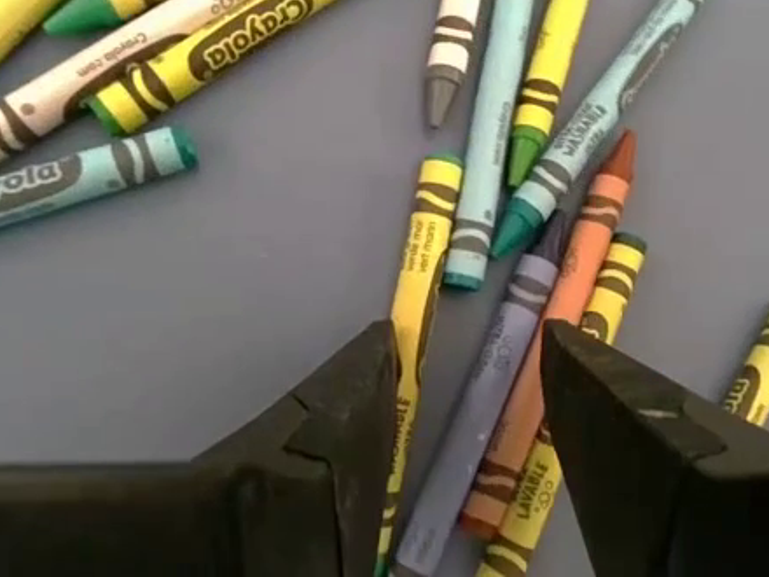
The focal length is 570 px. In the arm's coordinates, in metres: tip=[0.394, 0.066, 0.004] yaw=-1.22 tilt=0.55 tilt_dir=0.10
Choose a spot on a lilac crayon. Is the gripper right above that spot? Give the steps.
Lilac crayon: pixel (488, 382)
Where the gripper would land: (457, 355)
Gap right in the image ≈ 0.006 m
Gap up in the image ≈ -0.005 m
Image right, in the arm's axes = (cos(yaw), sin(yaw)) = (cos(-1.22), sin(-1.22)) = (0.344, -0.939)
Image up, in the arm's axes = (-sin(yaw), cos(yaw)) = (0.939, 0.344)
Move = gap right × image right + gap up × image up = 0.006 × (0.344, -0.939) + (-0.005) × (0.939, 0.344) = (-0.003, -0.007) m
Target = tip + move = (0.394, 0.066) + (-0.003, -0.007) = (0.391, 0.059) m
Length of the move = √((-0.003)² + (-0.007)²) = 0.008 m
Lined up (within 0.02 m)? 0.008 < 0.02, so yes
